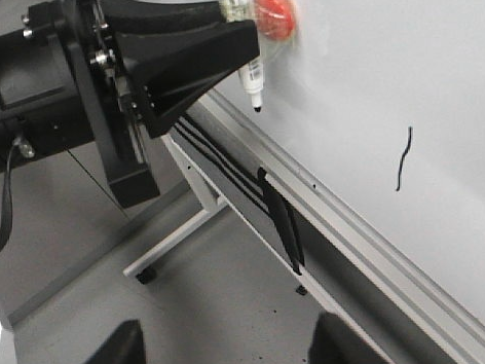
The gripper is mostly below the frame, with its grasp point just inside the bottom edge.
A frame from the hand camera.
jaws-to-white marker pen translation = 1 centimetre right, 5 centimetres up, 20 centimetres forward
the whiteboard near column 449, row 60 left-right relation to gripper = Right
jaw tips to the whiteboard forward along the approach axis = 10 centimetres
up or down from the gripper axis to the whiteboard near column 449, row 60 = Up
